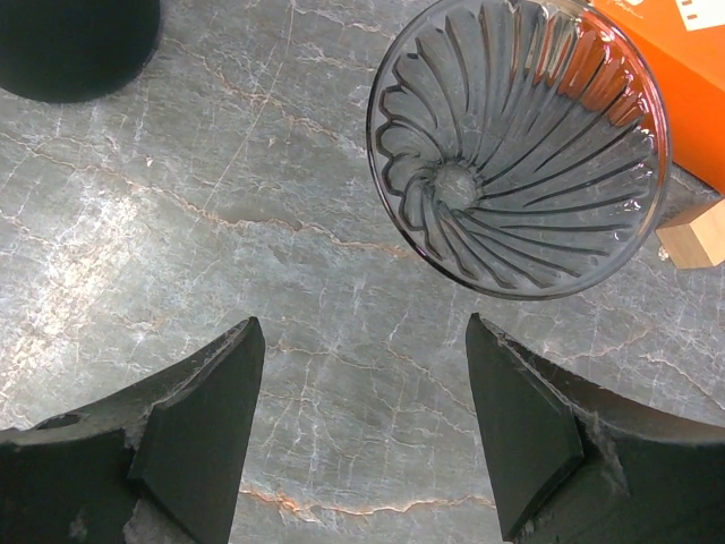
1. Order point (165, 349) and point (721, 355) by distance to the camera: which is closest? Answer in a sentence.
From the camera's viewpoint, the closer of point (165, 349) and point (721, 355) is point (165, 349).
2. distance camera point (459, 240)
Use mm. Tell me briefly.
Point (459, 240) lies at roughly 180 mm from the camera.
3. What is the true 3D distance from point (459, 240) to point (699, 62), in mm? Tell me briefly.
The estimated distance from point (699, 62) to point (459, 240) is 136 mm.
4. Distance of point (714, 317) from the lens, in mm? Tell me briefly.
Looking through the camera, point (714, 317) is about 262 mm away.
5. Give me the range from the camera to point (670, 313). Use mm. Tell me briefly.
Point (670, 313) is at a depth of 259 mm.
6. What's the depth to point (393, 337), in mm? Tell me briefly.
The image puts point (393, 337) at a depth of 240 mm.
